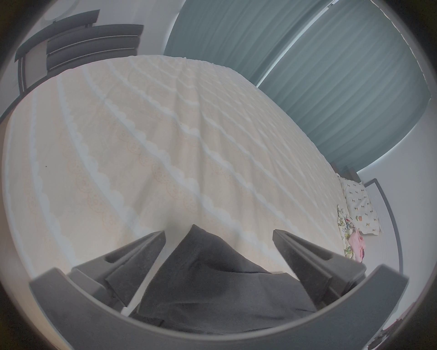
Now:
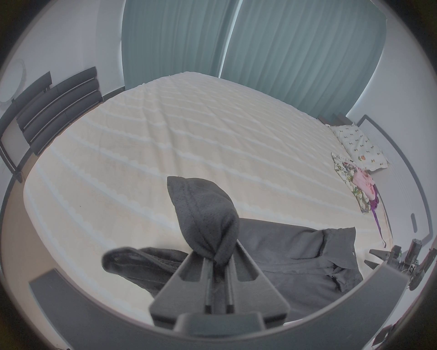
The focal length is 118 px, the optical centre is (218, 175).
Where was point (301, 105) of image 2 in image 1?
[320, 146]
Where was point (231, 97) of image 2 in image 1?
[267, 111]
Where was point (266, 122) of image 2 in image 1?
[294, 152]
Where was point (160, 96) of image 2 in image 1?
[199, 77]
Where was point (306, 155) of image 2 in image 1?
[320, 201]
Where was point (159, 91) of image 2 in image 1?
[199, 72]
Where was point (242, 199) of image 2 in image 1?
[263, 237]
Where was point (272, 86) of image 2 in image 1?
[301, 117]
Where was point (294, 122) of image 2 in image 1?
[315, 161]
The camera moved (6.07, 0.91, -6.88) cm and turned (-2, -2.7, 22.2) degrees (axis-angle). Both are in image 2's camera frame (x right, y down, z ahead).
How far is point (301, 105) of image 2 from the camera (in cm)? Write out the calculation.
Match in image 1: (320, 146)
Lens distortion: too large to triangulate
Depth by eye ≈ 119.3 cm
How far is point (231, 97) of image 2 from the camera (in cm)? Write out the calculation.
Match in image 1: (267, 111)
Lens distortion: too large to triangulate
Depth by eye ≈ 59.9 cm
